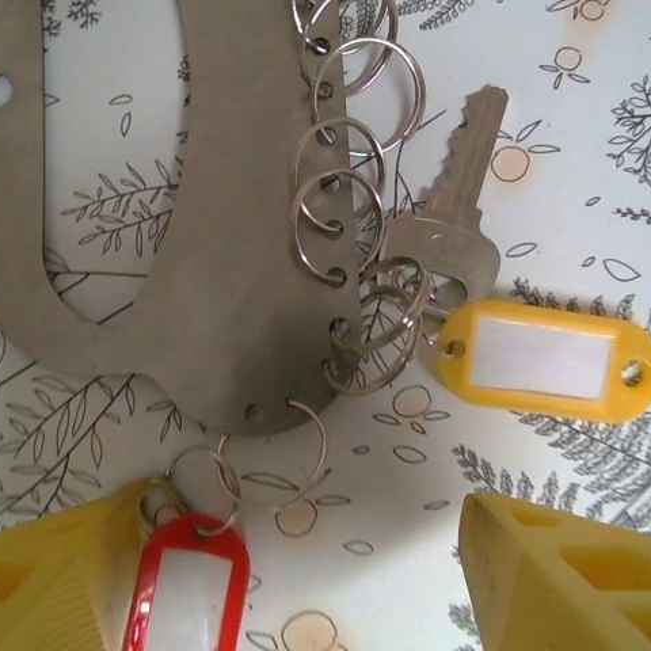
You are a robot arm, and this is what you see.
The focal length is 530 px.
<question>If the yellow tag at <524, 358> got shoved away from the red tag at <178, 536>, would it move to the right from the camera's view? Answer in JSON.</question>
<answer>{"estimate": "yes"}</answer>
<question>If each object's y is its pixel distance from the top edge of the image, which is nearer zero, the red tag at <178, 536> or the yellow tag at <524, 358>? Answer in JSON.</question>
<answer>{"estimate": "the yellow tag"}</answer>
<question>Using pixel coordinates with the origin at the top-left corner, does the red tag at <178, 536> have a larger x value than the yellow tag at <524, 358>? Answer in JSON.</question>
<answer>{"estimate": "no"}</answer>
